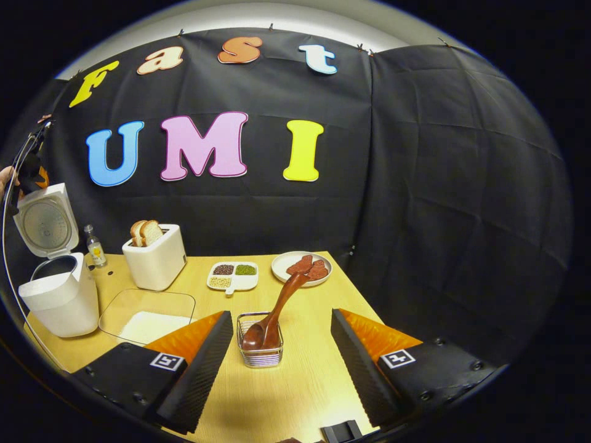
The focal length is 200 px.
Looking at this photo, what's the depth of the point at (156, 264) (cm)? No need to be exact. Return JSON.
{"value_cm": 43}
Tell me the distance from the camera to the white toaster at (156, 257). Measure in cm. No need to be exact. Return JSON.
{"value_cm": 43}
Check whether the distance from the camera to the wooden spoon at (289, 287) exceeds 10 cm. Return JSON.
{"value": true}
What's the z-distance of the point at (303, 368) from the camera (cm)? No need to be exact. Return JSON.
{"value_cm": 27}
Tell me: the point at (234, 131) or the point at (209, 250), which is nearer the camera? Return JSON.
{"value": "point at (234, 131)"}
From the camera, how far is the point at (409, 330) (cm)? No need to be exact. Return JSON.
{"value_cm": 69}
